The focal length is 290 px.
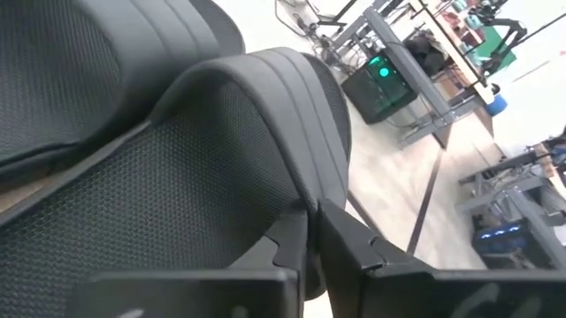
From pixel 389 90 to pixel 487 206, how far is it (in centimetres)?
167.1

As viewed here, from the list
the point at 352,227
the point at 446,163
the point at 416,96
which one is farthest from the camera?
the point at 446,163

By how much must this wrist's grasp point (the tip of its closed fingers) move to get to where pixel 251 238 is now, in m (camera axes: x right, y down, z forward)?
(-0.024, 0.014, 0.011)

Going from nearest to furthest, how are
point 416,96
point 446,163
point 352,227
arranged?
point 352,227 < point 416,96 < point 446,163

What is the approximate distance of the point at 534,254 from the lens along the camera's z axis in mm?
2527

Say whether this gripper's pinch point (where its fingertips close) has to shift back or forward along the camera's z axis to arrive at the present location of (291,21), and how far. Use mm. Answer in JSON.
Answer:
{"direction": "forward", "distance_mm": 2558}

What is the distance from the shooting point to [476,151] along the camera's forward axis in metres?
4.464

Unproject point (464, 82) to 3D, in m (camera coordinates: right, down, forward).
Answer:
(1.486, -0.646, 2.349)

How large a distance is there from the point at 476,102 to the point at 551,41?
3460 mm

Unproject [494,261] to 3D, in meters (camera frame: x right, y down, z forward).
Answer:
(2.024, 0.962, 2.738)

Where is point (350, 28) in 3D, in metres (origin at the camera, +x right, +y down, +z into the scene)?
(0.621, -1.236, 2.676)

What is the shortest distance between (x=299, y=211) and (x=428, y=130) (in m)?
2.881

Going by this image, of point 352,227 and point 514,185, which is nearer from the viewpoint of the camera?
point 352,227

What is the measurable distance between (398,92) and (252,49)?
4.202ft

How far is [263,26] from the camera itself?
2331 millimetres

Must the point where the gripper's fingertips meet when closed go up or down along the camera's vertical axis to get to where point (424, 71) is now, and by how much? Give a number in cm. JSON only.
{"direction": "up", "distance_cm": 83.7}

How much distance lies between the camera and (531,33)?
2.599m

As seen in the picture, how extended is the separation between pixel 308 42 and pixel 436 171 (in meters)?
1.942

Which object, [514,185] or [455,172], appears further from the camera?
[455,172]

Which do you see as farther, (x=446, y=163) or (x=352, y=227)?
(x=446, y=163)

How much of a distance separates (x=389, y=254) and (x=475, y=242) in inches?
135.03

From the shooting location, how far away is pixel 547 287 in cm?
3.6

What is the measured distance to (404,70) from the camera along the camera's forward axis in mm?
2394

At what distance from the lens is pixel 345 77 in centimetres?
273.9

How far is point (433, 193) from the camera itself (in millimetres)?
2809

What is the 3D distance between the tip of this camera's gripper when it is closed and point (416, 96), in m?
2.631

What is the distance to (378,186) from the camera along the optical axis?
7.317 feet
